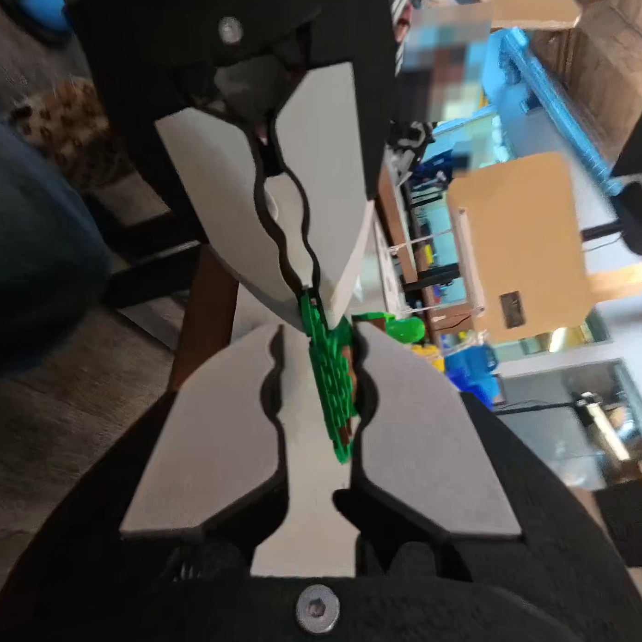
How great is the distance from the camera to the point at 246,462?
0.241 ft

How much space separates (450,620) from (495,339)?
772 mm

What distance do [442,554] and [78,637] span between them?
0.055 m

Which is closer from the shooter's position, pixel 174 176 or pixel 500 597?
pixel 500 597

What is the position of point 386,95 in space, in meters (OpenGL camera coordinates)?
(0.020, 0.068, -0.120)

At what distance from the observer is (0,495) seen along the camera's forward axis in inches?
25.37

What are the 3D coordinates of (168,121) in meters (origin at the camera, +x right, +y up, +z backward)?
(-0.048, 0.062, -0.122)

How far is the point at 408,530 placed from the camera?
6.4 cm

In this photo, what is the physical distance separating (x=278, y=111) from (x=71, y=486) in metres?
0.921

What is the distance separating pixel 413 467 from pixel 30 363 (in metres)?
0.384

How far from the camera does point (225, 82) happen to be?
0.433 feet

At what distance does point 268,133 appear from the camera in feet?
0.418

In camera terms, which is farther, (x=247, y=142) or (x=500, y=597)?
(x=247, y=142)

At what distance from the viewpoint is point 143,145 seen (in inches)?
4.89

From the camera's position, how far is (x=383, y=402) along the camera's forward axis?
89mm

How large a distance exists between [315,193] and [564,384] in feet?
15.137

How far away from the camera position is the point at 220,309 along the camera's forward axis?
0.184 m

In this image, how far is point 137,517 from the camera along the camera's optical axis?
63 mm

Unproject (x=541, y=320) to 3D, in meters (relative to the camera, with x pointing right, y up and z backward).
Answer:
(0.437, -0.001, -0.741)
